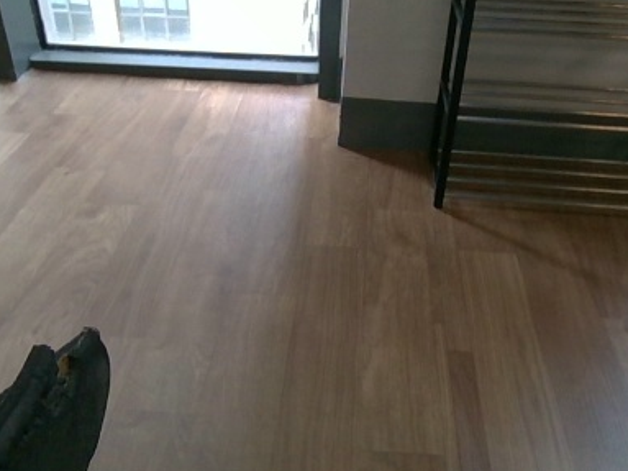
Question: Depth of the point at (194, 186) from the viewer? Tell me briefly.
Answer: Looks like 120.4 cm.

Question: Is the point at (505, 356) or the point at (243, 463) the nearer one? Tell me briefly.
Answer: That's the point at (243, 463).

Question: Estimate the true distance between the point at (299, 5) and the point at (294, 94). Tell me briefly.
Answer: Around 22.8 cm.

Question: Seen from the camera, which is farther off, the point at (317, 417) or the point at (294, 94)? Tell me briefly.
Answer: That would be the point at (294, 94).

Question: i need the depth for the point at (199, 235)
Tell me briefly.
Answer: Looks like 107.2 cm.

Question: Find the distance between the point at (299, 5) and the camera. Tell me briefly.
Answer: 160.1 cm, roughly.

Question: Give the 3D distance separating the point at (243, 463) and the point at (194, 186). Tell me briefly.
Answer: About 60.9 cm, straight-line.

